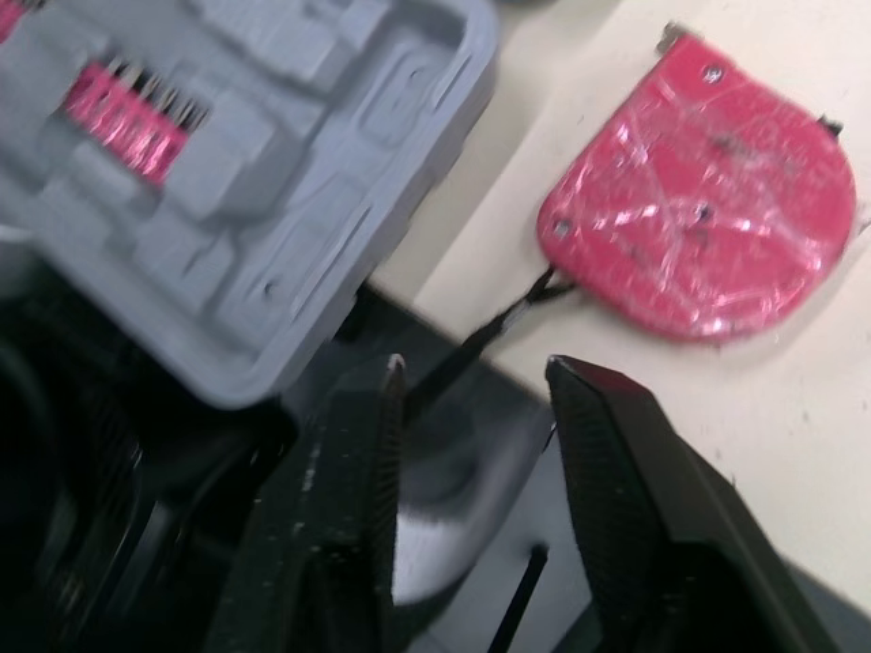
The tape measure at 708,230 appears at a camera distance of 120 millimeters.
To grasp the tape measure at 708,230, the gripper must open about 60 millimeters.
